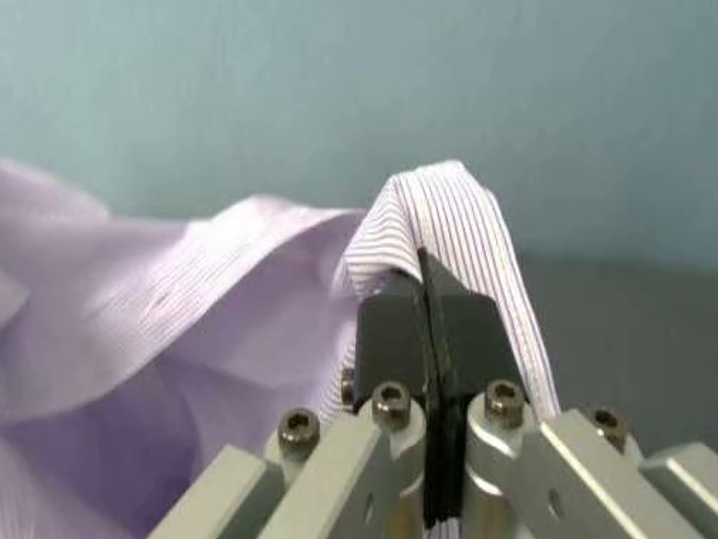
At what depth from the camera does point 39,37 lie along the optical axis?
2.381ft

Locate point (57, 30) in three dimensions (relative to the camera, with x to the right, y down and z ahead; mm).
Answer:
(-443, -263, 700)

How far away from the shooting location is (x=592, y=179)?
0.493 meters

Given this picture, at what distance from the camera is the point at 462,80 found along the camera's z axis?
50.1cm

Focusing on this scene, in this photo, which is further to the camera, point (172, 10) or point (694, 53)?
point (172, 10)

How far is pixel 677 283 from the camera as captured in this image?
494mm

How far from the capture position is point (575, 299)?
510mm

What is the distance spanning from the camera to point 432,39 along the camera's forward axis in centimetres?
49.4

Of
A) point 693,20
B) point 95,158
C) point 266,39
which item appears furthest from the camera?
point 95,158

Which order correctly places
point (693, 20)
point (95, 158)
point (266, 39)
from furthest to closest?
point (95, 158) > point (266, 39) > point (693, 20)

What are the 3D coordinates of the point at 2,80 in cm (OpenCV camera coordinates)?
(-59.1, -23.5, 79.0)

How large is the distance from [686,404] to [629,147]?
0.193 metres

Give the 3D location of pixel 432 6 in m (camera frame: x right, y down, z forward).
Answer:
(0.076, -0.201, 0.477)

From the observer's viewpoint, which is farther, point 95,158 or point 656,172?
point 95,158

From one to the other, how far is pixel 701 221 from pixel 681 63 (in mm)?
131

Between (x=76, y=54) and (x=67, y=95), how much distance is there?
0.245 ft

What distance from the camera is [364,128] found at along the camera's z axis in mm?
584

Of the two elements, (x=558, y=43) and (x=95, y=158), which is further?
(x=95, y=158)

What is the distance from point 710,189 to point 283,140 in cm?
49.2

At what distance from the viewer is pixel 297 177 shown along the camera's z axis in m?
0.658

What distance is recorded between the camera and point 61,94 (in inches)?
30.21

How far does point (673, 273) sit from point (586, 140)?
0.156m

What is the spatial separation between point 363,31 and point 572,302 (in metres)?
0.324
